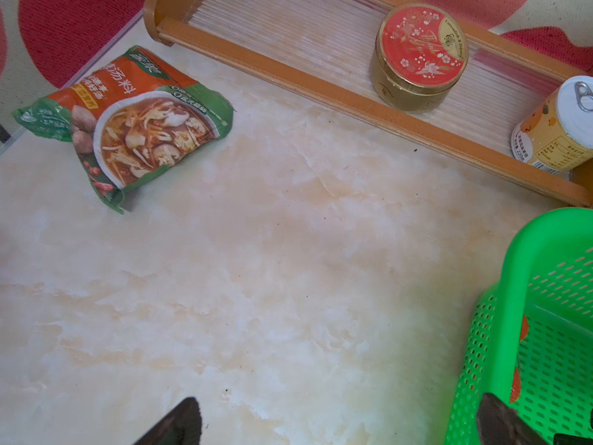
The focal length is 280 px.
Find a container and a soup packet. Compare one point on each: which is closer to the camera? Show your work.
Container: pixel (420, 57), depth ≈ 29.1 cm
Soup packet: pixel (139, 115), depth ≈ 25.2 cm
Compare the depths: 25.2 < 29.1
Closer: soup packet
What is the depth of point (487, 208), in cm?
30.3
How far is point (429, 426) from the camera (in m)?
0.231
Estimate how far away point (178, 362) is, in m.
0.218
